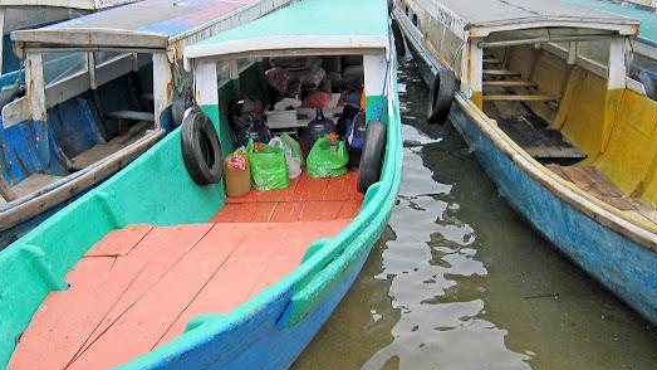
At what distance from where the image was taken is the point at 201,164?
5392mm

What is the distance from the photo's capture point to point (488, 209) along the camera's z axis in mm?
6988

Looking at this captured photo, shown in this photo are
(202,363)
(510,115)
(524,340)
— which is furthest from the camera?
(510,115)

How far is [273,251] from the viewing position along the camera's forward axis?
407cm

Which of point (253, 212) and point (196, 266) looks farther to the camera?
point (253, 212)

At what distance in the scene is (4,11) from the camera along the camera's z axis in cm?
791

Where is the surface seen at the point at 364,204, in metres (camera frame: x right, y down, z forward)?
(0.26, 0.14, 4.51)

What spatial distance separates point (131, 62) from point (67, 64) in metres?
1.19

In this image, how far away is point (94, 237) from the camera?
13.6ft

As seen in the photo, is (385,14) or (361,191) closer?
(361,191)

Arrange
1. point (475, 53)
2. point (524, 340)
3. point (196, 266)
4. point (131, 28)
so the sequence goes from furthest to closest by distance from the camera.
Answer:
point (475, 53) > point (131, 28) > point (524, 340) > point (196, 266)

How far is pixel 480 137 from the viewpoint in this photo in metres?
6.96

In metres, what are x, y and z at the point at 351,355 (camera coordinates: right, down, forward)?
(0.17, 1.27, 4.63)

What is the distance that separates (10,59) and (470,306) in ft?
23.7

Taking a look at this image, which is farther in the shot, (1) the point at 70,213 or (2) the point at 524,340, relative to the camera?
(2) the point at 524,340

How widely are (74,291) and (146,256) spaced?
530 mm

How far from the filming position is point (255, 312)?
2839 millimetres

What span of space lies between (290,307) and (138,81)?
20.0 feet

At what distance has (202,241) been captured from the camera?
4218 millimetres

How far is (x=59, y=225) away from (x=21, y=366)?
3.39ft

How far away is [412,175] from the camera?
8117 millimetres

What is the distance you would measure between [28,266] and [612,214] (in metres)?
3.87

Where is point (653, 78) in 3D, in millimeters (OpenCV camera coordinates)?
(3801, -1243, 7343)
